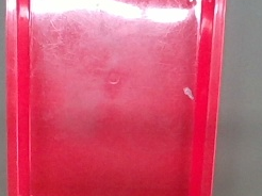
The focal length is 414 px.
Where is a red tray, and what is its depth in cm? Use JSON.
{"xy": [114, 110], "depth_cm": 54.3}
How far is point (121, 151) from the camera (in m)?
0.552
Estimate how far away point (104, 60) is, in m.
0.532
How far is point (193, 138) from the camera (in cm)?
54.7
